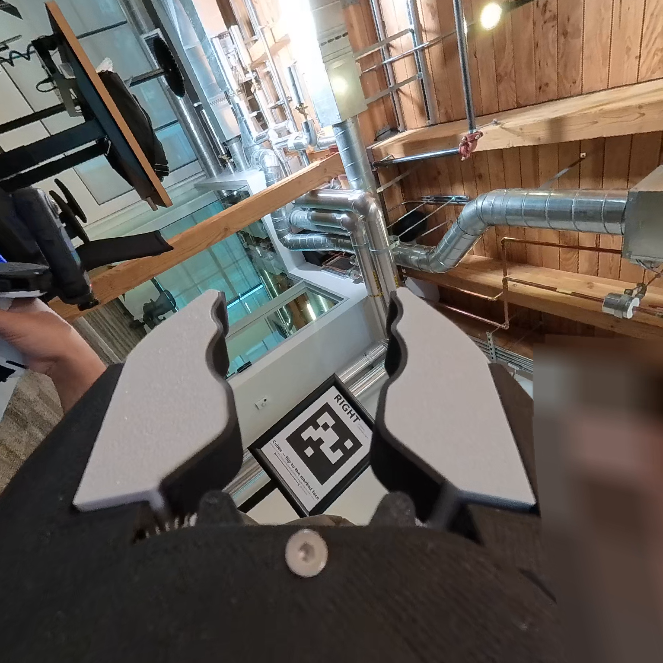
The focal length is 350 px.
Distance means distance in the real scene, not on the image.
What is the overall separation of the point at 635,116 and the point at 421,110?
170.2cm

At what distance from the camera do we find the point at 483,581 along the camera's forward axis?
0.05 meters

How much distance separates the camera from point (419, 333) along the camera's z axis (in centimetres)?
10.3

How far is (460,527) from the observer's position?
0.214 ft

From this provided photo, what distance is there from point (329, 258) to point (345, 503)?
2896 mm

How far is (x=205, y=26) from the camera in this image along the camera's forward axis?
3.66 m

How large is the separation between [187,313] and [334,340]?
349.4cm

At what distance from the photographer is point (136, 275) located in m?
2.57

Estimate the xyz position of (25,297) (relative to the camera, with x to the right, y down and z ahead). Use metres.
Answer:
(-0.308, -0.035, 0.331)

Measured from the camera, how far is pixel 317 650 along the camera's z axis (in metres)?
0.04

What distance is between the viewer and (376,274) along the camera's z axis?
3.19m

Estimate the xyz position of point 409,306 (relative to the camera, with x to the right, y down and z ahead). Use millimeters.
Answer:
(25, -9, 115)

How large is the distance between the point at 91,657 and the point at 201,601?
0.50 inches

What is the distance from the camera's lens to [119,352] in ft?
14.10

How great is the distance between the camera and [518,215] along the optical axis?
1.94 meters

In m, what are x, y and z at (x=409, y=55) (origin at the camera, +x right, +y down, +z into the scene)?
(0.611, -2.210, 2.717)

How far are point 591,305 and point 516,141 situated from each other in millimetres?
1172
